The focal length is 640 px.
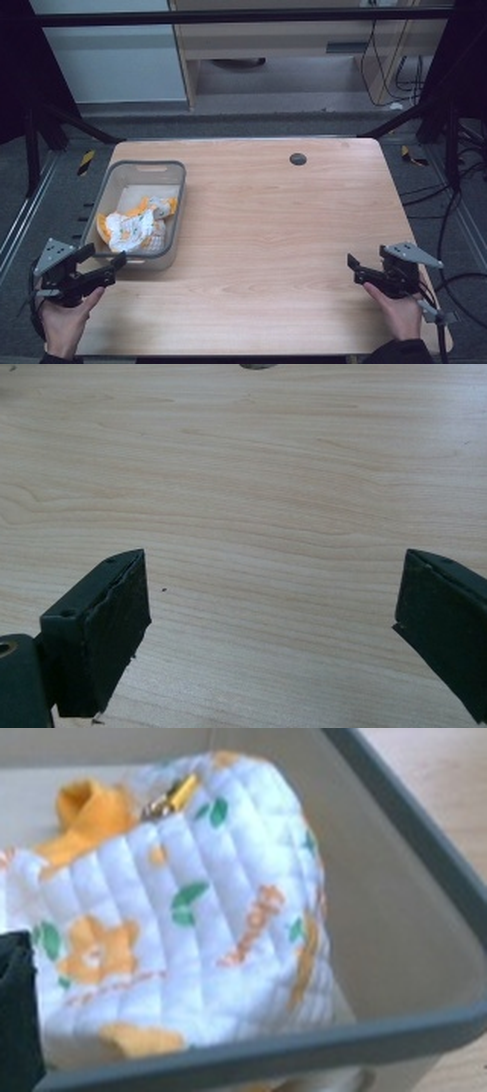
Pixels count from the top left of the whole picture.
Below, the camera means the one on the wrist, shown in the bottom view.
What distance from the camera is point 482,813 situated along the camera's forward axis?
41.0 cm

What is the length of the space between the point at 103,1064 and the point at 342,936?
0.15 m

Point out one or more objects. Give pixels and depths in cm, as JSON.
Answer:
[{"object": "cloth", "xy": [170, 913], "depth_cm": 19.7}]

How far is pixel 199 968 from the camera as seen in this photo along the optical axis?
179 mm

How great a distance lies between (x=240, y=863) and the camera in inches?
7.55

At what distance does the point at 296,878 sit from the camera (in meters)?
0.19

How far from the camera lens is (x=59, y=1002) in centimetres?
18.0

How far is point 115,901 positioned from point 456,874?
110 mm

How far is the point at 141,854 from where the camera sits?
20.3 cm

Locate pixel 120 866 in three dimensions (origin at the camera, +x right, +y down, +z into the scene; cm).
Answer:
(-4.0, -1.4, 20.3)

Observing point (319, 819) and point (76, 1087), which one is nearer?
point (76, 1087)

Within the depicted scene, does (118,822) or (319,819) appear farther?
(319,819)

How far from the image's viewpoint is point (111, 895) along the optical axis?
0.663 feet

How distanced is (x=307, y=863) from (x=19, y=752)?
0.21 metres

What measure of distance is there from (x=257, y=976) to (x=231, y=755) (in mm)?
93

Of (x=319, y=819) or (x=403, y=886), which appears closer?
(x=403, y=886)

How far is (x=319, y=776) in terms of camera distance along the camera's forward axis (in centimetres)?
28.4

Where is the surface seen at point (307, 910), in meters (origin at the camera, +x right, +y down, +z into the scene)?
(0.019, 0.000, 0.191)
